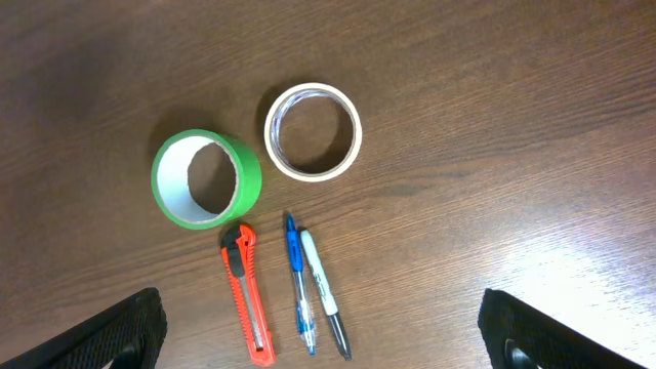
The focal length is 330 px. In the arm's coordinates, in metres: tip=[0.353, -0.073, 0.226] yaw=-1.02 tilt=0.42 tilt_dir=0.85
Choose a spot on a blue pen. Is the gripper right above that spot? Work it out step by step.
Blue pen: at (295, 279)
Going straight down, the gripper lands at: (356, 211)
Gap right in the image ≈ -0.059 m
Gap up in the image ≈ -0.069 m
Image right, in the arm's axes = (cos(yaw), sin(yaw)) = (cos(-1.02), sin(-1.02)) = (0.523, -0.852)
Image up, in the arm's axes = (-sin(yaw), cos(yaw)) = (0.852, 0.523)
Move = gap right × image right + gap up × image up = -0.059 × (0.523, -0.852) + (-0.069) × (0.852, 0.523) = (-0.090, 0.014) m
Target = tip + move = (0.353, -0.073) + (-0.090, 0.014) = (0.263, -0.059) m
Length of the move = √((-0.090)² + 0.014²) = 0.091 m
Lined up (within 0.02 m)? 0.091 ≥ 0.02, so no
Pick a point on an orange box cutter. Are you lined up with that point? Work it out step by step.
Orange box cutter: at (248, 295)
Going straight down, the gripper lands at: (356, 211)
Gap right in the image ≈ -0.110 m
Gap up in the image ≈ -0.091 m
Image right, in the arm's axes = (cos(yaw), sin(yaw)) = (cos(-1.02), sin(-1.02)) = (0.523, -0.852)
Image up, in the arm's axes = (-sin(yaw), cos(yaw)) = (0.852, 0.523)
Move = gap right × image right + gap up × image up = -0.110 × (0.523, -0.852) + (-0.091) × (0.852, 0.523) = (-0.135, 0.046) m
Target = tip + move = (0.353, -0.073) + (-0.135, 0.046) = (0.218, -0.027) m
Length of the move = √((-0.135)² + 0.046²) = 0.143 m
Lined up (within 0.02 m)? 0.143 ≥ 0.02, so no
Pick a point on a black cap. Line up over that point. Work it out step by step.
Black cap: at (339, 335)
Going straight down, the gripper lands at: (356, 211)
Gap right in the image ≈ -0.014 m
Gap up in the image ≈ -0.124 m
Image right, in the arm's axes = (cos(yaw), sin(yaw)) = (cos(-1.02), sin(-1.02)) = (0.523, -0.852)
Image up, in the arm's axes = (-sin(yaw), cos(yaw)) = (0.852, 0.523)
Move = gap right × image right + gap up × image up = -0.014 × (0.523, -0.852) + (-0.124) × (0.852, 0.523) = (-0.113, -0.053) m
Target = tip + move = (0.353, -0.073) + (-0.113, -0.053) = (0.240, -0.126) m
Length of the move = √((-0.113)² + (-0.053)²) = 0.125 m
Lined up before moving (within 0.02 m)? 0.125 ≥ 0.02, so no
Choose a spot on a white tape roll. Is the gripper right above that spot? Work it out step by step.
White tape roll: at (313, 131)
Going straight down, the gripper lands at: (356, 211)
Gap right in the image ≈ -0.043 m
Gap up in the image ≈ 0.078 m
Image right, in the arm's axes = (cos(yaw), sin(yaw)) = (cos(-1.02), sin(-1.02)) = (0.523, -0.852)
Image up, in the arm's axes = (-sin(yaw), cos(yaw)) = (0.852, 0.523)
Move = gap right × image right + gap up × image up = -0.043 × (0.523, -0.852) + 0.078 × (0.852, 0.523) = (0.044, 0.077) m
Target = tip + move = (0.353, -0.073) + (0.044, 0.077) = (0.397, 0.004) m
Length of the move = √(0.044² + 0.077²) = 0.089 m
Lined up (within 0.02 m)? 0.089 ≥ 0.02, so no
